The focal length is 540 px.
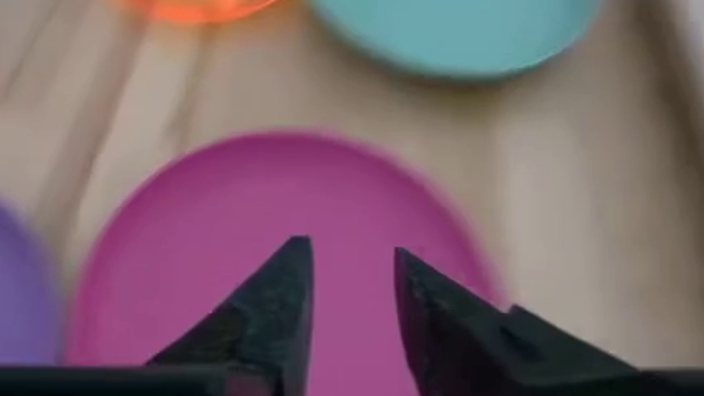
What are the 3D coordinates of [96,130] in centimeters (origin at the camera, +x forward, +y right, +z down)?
(30.2, -15.1, -4.0)

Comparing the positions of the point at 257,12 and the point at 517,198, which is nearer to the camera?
the point at 517,198

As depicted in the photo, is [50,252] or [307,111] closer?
[50,252]

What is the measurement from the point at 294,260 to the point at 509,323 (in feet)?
0.122

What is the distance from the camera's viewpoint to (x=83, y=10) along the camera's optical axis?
345 millimetres

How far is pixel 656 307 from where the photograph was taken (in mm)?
294

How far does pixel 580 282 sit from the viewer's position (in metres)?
0.295

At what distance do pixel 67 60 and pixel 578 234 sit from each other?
12.79 inches

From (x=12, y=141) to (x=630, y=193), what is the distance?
1.178 ft

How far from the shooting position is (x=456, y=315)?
76 mm

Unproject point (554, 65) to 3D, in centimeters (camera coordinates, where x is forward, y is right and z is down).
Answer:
(37.0, 13.4, -8.9)

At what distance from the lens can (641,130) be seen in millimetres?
350

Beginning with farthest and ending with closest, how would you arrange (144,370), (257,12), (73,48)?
(257,12) > (73,48) > (144,370)

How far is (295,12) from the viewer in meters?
0.366

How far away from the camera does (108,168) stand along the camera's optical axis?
29.1cm

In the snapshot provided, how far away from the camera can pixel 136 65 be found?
328mm

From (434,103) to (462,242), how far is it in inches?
4.03

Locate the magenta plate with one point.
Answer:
[275,244]
